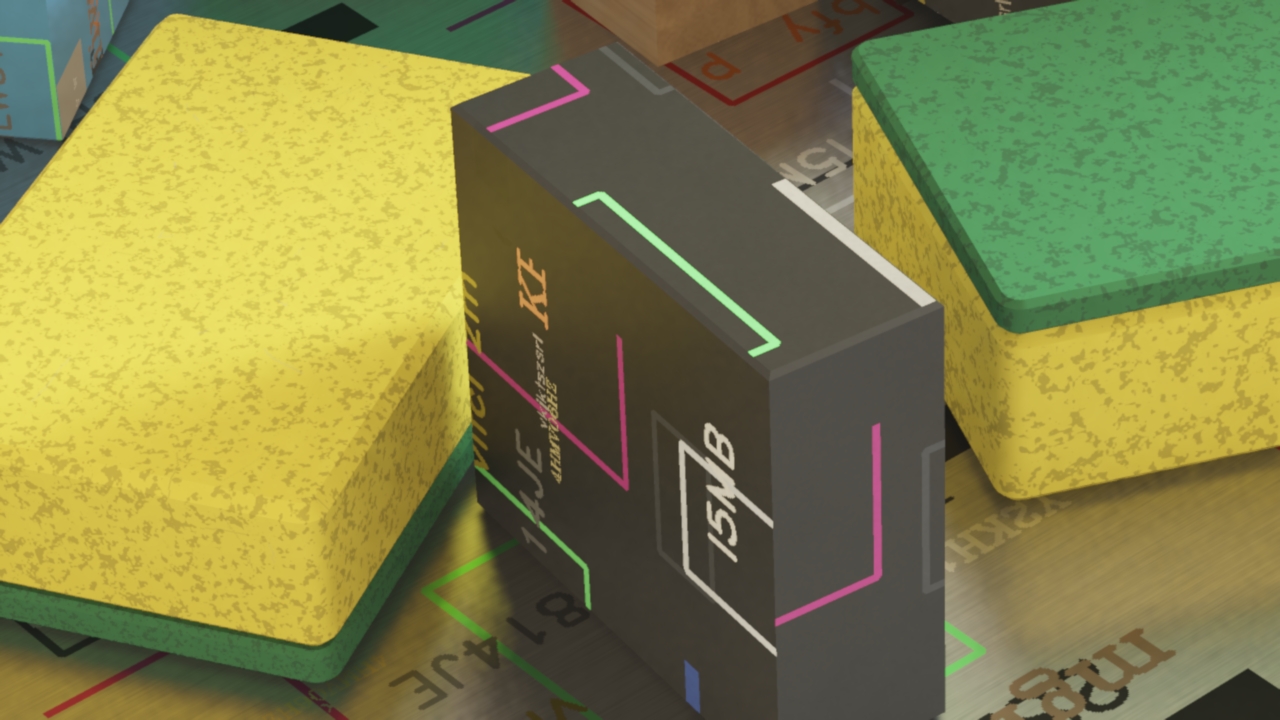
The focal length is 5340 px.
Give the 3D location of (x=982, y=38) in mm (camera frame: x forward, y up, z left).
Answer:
(813, 49, -52)

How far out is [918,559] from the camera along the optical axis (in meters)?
0.723

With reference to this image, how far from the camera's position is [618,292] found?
717mm

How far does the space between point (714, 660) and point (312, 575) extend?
0.188 ft

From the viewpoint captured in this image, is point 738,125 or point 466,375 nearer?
point 466,375

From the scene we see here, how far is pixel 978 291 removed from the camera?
768mm

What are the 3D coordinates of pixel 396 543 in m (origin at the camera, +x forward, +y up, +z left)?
(0.769, -0.026, 0.035)

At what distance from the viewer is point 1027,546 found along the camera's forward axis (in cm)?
77.2

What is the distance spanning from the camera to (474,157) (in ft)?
2.432

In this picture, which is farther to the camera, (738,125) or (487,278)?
(738,125)

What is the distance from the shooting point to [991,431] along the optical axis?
77.6cm

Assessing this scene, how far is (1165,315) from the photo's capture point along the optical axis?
0.766m

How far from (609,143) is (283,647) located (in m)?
0.086

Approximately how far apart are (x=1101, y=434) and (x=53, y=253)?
156 millimetres

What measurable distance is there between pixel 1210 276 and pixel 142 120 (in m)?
0.166

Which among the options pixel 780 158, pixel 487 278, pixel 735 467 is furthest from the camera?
pixel 780 158

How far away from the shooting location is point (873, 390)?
0.701 metres
